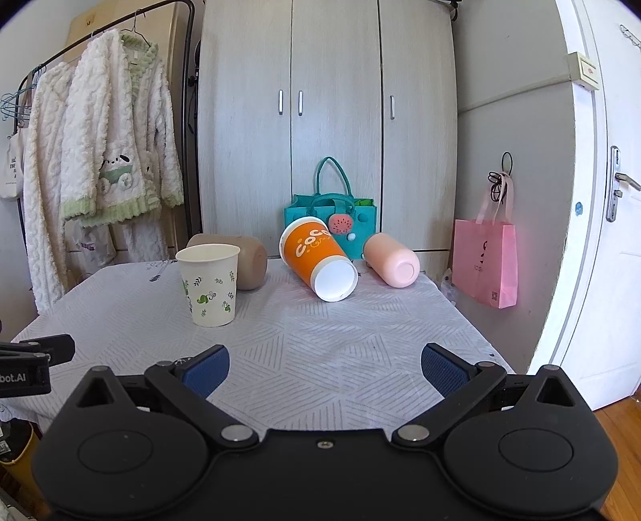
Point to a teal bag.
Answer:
[331, 225]

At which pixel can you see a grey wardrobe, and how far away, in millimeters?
[329, 120], 992 millimeters

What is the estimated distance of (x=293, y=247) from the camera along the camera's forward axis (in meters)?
0.42

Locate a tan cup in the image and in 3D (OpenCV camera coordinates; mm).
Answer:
(246, 261), at (-100, -23, 376)

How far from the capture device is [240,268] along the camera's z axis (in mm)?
376

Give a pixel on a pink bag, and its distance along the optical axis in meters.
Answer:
(487, 263), 0.861 meters

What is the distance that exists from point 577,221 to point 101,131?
1278mm

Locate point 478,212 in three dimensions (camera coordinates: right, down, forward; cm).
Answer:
(59.5, -25.7, 101.7)

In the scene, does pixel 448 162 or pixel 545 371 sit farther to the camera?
pixel 448 162

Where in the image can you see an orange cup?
(319, 259)

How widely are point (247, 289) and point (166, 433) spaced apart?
0.35 metres

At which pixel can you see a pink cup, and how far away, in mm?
(391, 265), 404 mm

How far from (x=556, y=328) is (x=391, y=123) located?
92.4 centimetres

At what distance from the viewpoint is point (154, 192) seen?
32.12 inches

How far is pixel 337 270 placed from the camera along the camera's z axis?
1.191 ft

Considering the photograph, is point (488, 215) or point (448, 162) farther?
point (448, 162)

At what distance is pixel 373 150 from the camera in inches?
41.56

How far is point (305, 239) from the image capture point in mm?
411

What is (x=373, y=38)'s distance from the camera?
2.881 ft

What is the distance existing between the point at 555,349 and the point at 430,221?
0.73 metres

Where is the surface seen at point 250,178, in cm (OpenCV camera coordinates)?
(-27.0, -36.8, 103.1)

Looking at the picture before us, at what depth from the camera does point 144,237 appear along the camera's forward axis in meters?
1.00

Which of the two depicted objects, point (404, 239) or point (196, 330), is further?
point (404, 239)
